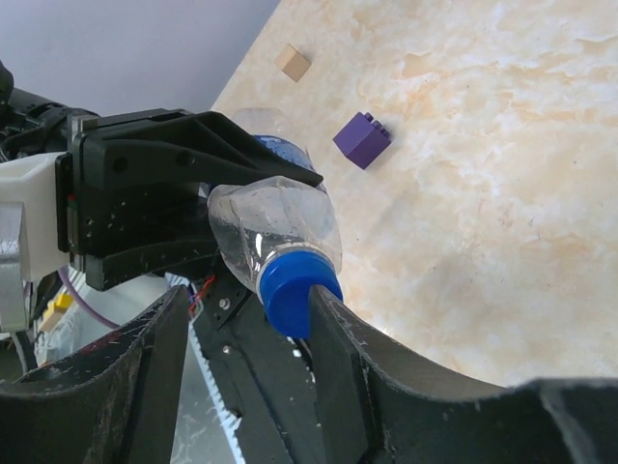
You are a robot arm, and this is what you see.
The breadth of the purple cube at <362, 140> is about 4.6 cm.
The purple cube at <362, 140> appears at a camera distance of 39.6 cm.
